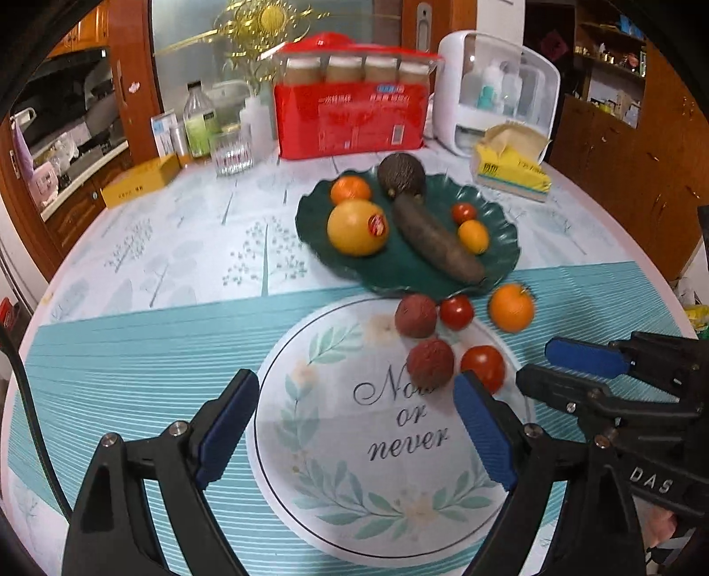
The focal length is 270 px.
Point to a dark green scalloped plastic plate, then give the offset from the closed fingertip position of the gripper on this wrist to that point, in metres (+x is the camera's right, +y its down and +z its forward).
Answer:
(505, 262), offset (0.148, -0.072, 0.102)

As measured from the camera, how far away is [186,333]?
203mm

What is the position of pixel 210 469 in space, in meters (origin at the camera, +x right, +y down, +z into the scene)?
(-0.042, 0.050, 0.062)

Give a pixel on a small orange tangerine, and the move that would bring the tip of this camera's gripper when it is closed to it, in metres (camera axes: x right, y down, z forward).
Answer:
(350, 189), offset (-0.002, -0.156, 0.152)

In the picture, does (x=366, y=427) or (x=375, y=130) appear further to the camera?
(x=375, y=130)

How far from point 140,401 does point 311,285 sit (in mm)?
183

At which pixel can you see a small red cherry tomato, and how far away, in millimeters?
[463, 213], 279 millimeters

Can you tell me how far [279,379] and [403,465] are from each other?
10.1 cm

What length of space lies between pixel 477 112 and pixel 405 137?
156mm

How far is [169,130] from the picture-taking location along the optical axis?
435 millimetres

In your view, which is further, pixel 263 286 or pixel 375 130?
pixel 375 130

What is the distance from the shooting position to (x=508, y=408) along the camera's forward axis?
8.0 centimetres

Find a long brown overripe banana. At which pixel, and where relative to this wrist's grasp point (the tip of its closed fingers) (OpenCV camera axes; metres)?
[437,246], offset (0.072, -0.080, 0.091)

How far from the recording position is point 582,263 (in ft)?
0.88

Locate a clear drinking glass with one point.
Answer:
(231, 153)

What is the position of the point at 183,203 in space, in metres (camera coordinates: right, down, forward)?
(-0.277, -0.159, 0.362)

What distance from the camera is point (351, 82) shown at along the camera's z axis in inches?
13.35

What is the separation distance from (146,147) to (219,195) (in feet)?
1.33

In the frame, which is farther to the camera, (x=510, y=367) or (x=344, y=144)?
(x=344, y=144)

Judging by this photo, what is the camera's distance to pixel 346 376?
18.3cm

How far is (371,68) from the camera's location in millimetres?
338

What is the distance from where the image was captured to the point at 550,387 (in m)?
0.10

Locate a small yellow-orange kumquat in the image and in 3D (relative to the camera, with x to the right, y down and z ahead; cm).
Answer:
[473,236], at (11.9, -6.3, 24.5)
